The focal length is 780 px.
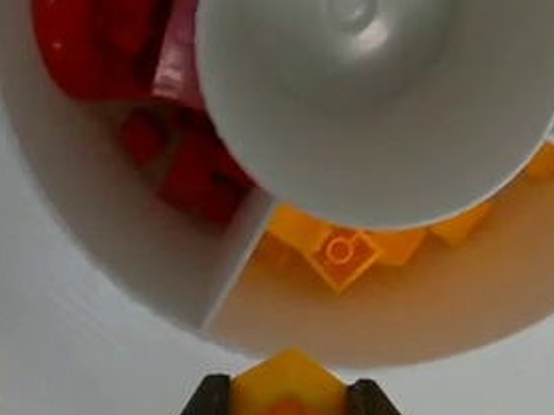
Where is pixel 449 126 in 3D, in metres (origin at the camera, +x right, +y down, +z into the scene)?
(0.032, -0.015, 0.145)

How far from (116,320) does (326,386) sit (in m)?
0.151

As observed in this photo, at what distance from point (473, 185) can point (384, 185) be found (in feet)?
0.053

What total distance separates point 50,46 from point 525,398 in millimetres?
206

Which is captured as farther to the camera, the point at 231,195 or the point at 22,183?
the point at 22,183

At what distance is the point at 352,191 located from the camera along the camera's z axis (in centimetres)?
14.1

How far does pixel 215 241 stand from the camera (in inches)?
8.25

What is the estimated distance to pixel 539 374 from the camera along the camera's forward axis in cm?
28.0

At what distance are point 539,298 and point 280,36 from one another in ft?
0.291

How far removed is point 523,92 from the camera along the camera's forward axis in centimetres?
13.7

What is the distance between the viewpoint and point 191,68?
19.0 cm

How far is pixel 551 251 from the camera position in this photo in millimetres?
187

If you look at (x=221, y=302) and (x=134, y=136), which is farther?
(x=134, y=136)

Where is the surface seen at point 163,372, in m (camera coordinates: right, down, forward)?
(-0.041, 0.060, 0.281)

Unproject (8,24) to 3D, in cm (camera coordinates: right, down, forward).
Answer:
(-5.3, -3.6, 16.1)

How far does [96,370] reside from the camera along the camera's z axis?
28.1 cm

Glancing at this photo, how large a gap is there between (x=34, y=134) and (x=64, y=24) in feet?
0.098

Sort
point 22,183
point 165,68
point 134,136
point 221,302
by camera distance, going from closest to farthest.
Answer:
point 221,302
point 165,68
point 134,136
point 22,183

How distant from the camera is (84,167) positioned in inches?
7.26

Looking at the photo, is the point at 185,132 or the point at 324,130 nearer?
the point at 324,130

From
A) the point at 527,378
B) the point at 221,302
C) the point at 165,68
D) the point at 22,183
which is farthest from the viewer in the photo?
the point at 527,378

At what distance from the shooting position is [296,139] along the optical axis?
0.141 m
